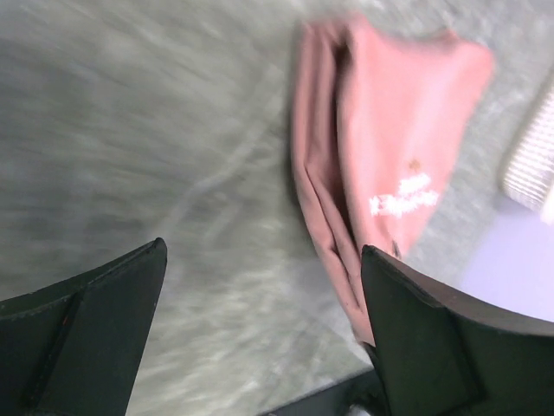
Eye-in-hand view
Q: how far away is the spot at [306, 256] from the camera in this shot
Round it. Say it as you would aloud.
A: twenty-eight centimetres
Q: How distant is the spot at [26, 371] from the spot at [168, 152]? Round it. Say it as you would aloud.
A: eleven centimetres
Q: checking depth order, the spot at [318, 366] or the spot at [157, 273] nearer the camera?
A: the spot at [157, 273]
